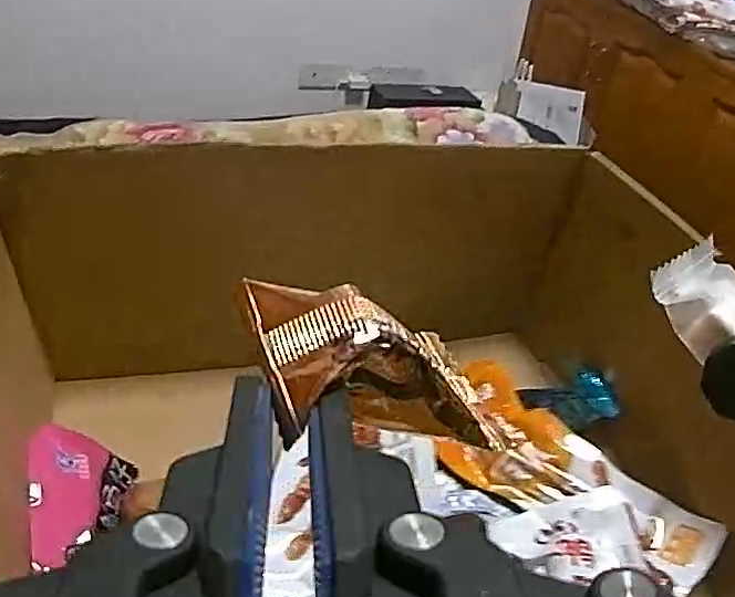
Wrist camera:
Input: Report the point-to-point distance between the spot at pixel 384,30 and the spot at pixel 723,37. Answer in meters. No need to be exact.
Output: The spot at pixel 384,30 and the spot at pixel 723,37 are 1.03 m apart.
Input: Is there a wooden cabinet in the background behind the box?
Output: Yes, a brown wooden cabinet stands at the upper right.
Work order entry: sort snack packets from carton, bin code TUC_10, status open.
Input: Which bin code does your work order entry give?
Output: The work order gives bin code TUC_10.
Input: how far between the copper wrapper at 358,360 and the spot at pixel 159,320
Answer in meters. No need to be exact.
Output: The 3D distance between the copper wrapper at 358,360 and the spot at pixel 159,320 comes to 0.21 m.
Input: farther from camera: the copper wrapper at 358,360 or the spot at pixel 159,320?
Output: Comparing the copper wrapper at 358,360 with the spot at pixel 159,320, the object at greater depth is the spot at pixel 159,320.
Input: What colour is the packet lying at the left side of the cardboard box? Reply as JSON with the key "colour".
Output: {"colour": "pink"}
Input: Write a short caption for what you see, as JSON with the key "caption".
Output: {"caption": "A gripper holding a shiny wrapper above a cardboard box of snack packets"}
